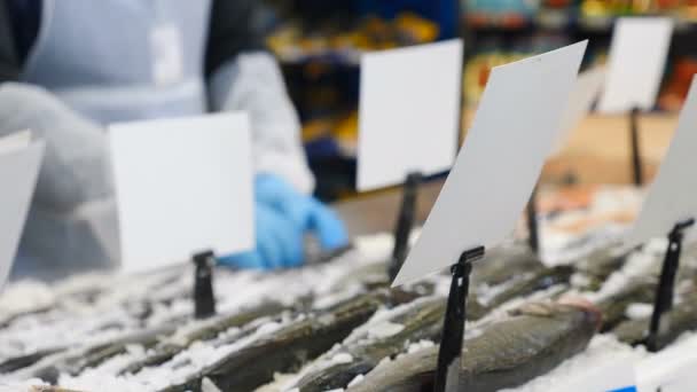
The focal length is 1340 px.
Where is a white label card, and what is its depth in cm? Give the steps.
Pixel: (496, 161)
Opposite edges: (398, 284), (584, 41)
Apparent size = sqrt((584 - 398)^2 + (284 - 41)^2) = 306 px
Physical size: about 20.0 cm
Distance from the camera = focal length * physical size / apparent size = 1340 * 20.0 / 306 = 87.6 cm
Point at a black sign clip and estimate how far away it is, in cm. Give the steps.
Pixel: (666, 284)
Opposite edges: (650, 351), (681, 221)
Apparent size = sqrt((681 - 650)^2 + (351 - 221)^2) = 134 px
Physical size: about 10.2 cm
Distance from the camera = focal length * physical size / apparent size = 1340 * 10.2 / 134 = 102.0 cm
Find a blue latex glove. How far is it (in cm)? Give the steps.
Pixel: (287, 226)
Opposite edges: (219, 260), (329, 209)
Apparent size = sqrt((329 - 219)^2 + (260 - 209)^2) = 121 px
Physical size: about 12.2 cm
Distance from the camera = focal length * physical size / apparent size = 1340 * 12.2 / 121 = 135.1 cm
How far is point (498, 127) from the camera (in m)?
0.869
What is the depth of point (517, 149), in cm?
89.9
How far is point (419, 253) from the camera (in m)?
0.853
